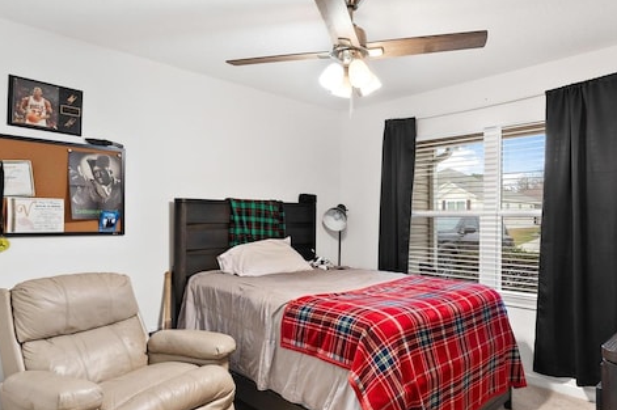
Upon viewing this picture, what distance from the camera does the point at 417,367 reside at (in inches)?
76.1

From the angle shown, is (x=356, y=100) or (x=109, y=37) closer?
(x=109, y=37)

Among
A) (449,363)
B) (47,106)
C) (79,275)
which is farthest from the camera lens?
(47,106)

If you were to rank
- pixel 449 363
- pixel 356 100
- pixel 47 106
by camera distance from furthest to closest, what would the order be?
pixel 356 100 > pixel 47 106 > pixel 449 363

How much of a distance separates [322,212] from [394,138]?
115 cm

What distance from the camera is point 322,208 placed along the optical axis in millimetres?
4636

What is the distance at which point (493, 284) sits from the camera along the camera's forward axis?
3450 mm

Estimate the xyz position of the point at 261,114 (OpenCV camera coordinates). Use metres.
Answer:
(-0.45, -0.88, 4.17)

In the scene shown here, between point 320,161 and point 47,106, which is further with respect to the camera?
point 320,161

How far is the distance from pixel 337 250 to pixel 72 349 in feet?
9.46

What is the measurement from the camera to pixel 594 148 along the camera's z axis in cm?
280

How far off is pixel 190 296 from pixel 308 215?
1.56m

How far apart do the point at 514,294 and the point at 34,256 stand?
11.7ft

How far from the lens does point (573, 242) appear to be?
2.84m

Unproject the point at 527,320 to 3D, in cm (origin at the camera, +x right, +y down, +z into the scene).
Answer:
(179, 94, 320)

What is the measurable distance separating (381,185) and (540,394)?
2305 mm

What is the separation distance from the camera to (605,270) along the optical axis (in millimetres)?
2721

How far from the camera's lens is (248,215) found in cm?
387

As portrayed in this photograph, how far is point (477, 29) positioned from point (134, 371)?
2939 mm

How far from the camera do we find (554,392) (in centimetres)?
297

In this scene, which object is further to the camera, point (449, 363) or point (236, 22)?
point (236, 22)

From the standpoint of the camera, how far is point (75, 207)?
3.07 m

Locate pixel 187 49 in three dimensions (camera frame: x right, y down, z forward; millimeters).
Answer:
(-868, -1139, 3197)
